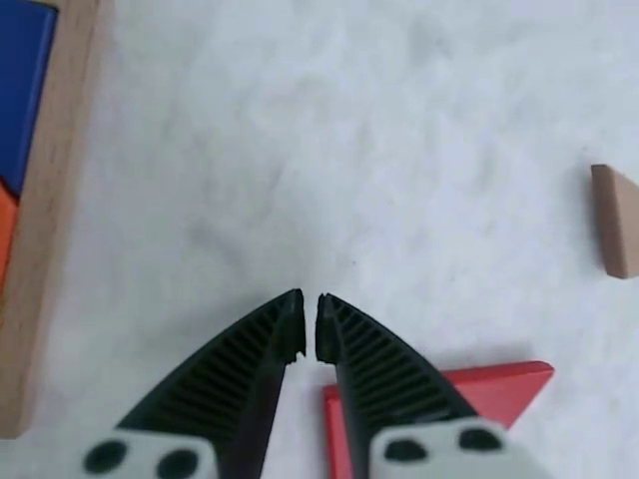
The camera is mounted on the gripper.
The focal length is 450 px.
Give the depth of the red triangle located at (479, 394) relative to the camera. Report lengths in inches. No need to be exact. 5
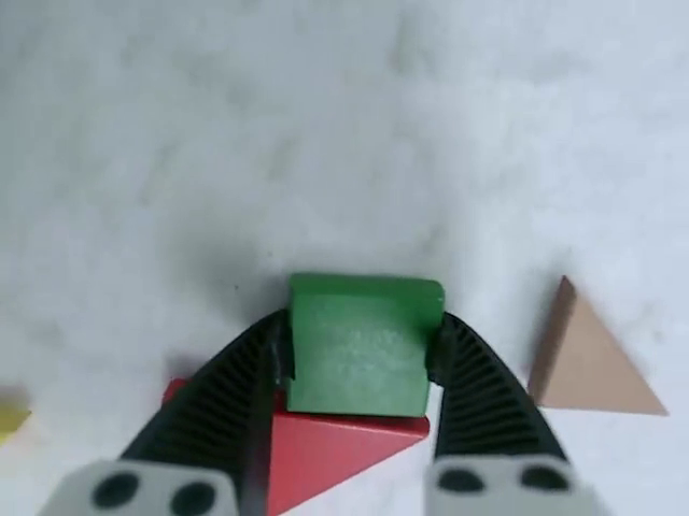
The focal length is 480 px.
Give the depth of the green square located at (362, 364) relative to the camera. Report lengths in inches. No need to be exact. 5
